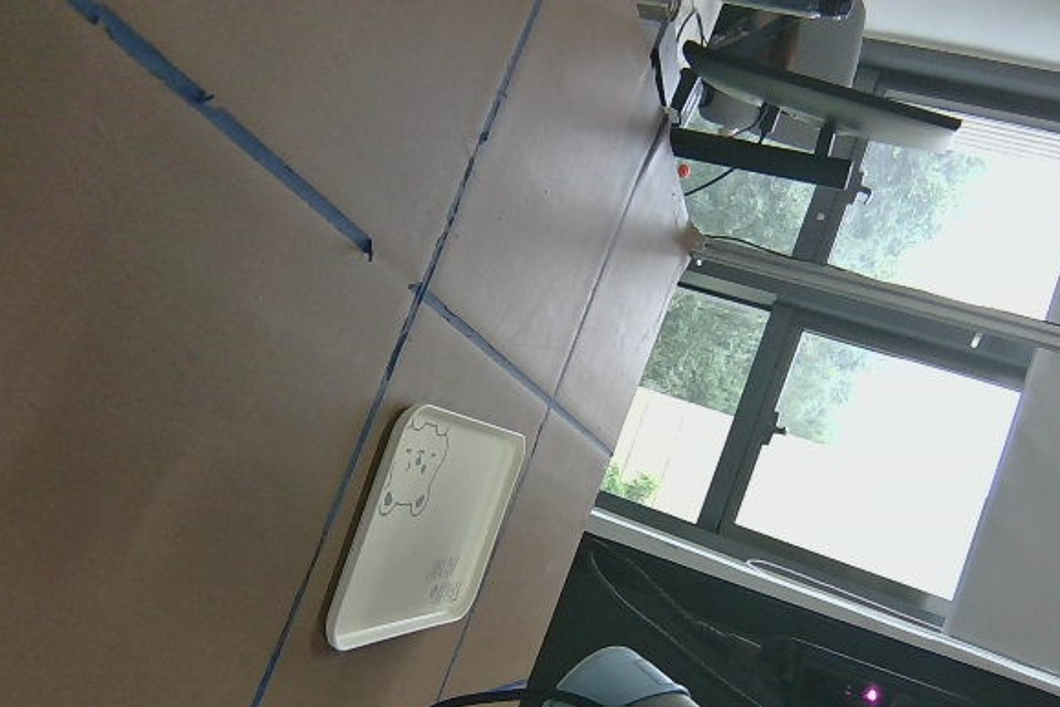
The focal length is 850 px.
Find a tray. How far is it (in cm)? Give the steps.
Position in the image: (442, 486)
Endpoints: (389, 638), (467, 419)
Size in pixels = √((467 − 389)² + (638 − 419)²) = 232 px
Actual size ≈ 22.4 cm
Distance = focal length × actual size ÷ size in pixels = 850 × 22.4 ÷ 232 = 82.1 cm
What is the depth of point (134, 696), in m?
0.512
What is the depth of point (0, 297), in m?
0.354
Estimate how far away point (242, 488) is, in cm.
54.5
